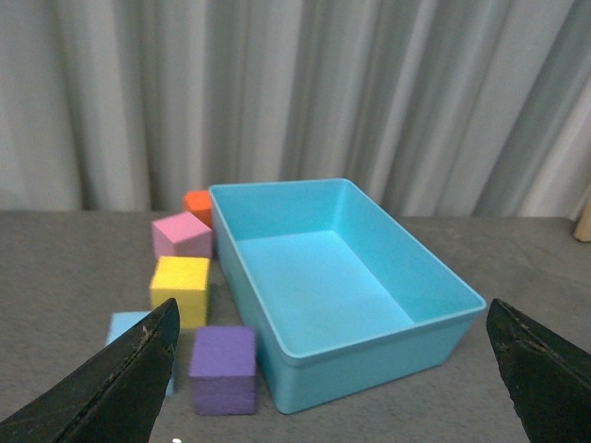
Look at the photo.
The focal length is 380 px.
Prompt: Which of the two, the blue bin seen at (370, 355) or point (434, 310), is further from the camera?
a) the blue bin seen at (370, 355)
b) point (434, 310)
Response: b) point (434, 310)

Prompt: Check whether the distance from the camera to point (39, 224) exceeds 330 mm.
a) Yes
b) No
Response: a) Yes

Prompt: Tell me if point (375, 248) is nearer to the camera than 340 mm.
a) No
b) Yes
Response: a) No

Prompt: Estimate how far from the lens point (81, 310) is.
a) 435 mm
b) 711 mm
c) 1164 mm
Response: a) 435 mm

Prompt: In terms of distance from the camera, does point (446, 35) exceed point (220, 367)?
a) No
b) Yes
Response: b) Yes

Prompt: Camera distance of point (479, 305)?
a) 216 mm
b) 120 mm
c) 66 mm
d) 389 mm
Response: d) 389 mm

